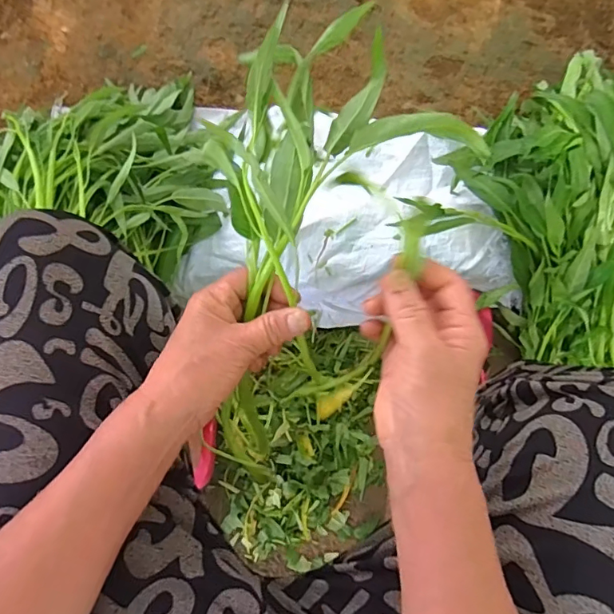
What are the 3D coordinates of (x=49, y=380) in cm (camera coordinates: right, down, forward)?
(-16.8, 4.8, 32.2)

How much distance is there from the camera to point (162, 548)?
347 millimetres

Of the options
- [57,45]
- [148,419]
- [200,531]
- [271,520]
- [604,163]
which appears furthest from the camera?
[57,45]

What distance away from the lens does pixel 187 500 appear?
366 millimetres

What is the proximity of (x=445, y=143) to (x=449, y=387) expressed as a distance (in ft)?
1.957

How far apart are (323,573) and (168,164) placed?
1.738 feet

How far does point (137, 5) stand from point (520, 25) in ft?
2.285

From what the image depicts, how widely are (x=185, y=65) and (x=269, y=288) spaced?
68.3cm

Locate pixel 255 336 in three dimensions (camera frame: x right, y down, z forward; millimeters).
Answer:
(-35, 20, 333)

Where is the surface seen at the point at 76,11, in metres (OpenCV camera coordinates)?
(-0.414, -0.530, 0.881)

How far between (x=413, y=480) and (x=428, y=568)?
5.1 centimetres

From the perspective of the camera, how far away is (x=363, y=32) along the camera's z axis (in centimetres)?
90.9

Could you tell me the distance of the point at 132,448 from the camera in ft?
0.996

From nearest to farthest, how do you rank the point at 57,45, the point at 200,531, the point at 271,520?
the point at 200,531, the point at 271,520, the point at 57,45

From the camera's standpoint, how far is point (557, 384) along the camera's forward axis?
370 mm

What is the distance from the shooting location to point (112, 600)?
332 millimetres

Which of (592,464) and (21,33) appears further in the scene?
(21,33)

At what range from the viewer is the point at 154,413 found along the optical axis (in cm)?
30.6

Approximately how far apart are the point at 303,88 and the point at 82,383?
271 millimetres

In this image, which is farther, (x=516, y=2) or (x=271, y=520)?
(x=516, y=2)

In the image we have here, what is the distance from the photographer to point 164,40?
0.874 meters

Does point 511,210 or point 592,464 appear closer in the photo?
point 592,464

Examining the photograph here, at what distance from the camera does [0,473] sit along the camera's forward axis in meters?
0.315
